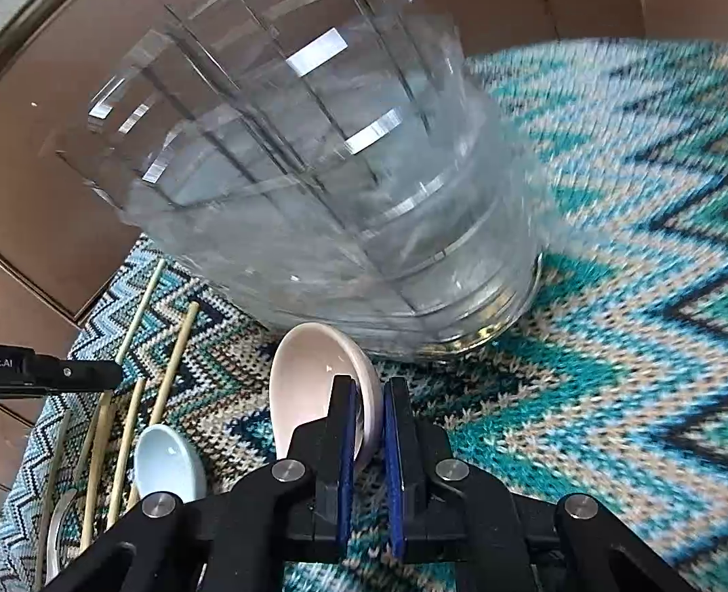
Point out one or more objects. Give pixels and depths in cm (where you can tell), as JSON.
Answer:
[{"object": "wire rack", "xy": [333, 173]}, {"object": "white spoon", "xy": [170, 464], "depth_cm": 16.0}, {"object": "pink spoon", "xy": [316, 386], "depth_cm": 14.4}]

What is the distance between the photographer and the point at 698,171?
0.433 feet

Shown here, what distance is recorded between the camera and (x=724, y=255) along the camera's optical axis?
11.0cm

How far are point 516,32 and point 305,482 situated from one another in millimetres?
671

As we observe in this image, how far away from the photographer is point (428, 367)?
152 millimetres

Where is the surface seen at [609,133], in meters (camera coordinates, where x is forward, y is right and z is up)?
(0.168, 0.120, 0.079)

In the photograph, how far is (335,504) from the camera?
74 millimetres

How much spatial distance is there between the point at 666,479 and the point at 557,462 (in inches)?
1.40

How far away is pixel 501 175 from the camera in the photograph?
0.098 m

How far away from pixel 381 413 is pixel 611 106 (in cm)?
19.3

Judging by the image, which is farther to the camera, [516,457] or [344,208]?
[516,457]

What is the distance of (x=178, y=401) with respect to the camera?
8.28 inches

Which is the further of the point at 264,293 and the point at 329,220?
the point at 264,293

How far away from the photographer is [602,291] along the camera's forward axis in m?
0.132

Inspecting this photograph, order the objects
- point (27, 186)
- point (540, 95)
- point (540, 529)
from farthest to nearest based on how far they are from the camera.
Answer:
point (27, 186), point (540, 95), point (540, 529)

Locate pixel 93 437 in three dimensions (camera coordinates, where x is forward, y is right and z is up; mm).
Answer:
(236, -189, -100)

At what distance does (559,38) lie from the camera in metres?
0.552

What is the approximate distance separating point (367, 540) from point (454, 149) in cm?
12.1
